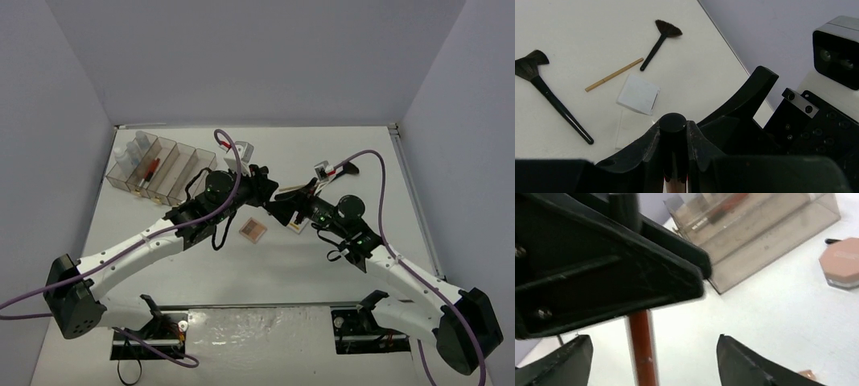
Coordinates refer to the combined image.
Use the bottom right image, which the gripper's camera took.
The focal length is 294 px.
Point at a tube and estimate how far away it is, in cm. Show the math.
Location: (643, 359)
Edges: (632, 355), (654, 352)
Size in pixels = √((654 − 632)² + (355 − 352)²) = 22 px
Actual size ≈ 1.1 cm
Depth = focal length × actual size ÷ size in pixels = 294 × 1.1 ÷ 22 = 14.7 cm
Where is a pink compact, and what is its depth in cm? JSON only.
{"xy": [850, 262], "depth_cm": 36.3}
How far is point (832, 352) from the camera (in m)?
0.340
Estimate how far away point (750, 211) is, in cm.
49.7
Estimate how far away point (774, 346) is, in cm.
38.8
